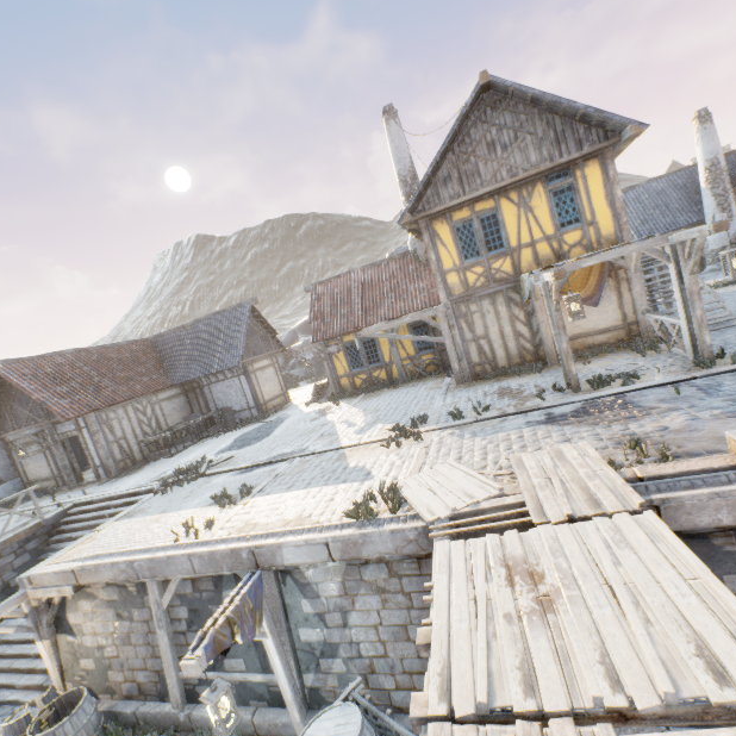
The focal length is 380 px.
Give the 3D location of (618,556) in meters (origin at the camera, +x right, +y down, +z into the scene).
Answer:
(2.42, 1.82, 3.68)

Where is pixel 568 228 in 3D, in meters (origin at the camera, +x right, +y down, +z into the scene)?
(6.25, -4.36, 11.76)

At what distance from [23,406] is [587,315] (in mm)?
22392

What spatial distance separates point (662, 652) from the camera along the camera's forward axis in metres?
2.78

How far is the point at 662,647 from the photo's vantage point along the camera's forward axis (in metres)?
2.81

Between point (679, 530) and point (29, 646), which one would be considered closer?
point (679, 530)

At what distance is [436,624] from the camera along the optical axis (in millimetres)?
3568

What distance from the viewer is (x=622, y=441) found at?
634 centimetres

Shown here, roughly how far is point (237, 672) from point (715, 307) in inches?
596

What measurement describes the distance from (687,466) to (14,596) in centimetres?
1292

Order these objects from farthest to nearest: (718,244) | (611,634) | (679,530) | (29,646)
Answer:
(718,244), (29,646), (679,530), (611,634)

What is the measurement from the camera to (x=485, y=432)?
8533 millimetres

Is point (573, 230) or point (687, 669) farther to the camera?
point (573, 230)

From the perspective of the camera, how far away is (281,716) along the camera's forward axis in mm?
6678

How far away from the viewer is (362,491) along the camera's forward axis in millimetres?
7533

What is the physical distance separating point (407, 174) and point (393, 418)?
38.5 ft

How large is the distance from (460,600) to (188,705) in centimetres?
712

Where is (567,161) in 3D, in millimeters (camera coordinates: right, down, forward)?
(5905, -6116, 11157)

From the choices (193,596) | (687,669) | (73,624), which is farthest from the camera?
(73,624)

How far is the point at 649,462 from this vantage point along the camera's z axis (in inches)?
217

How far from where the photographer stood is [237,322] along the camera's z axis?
2002 cm

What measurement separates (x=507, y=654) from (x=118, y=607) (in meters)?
8.53

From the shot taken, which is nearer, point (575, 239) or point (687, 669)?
point (687, 669)
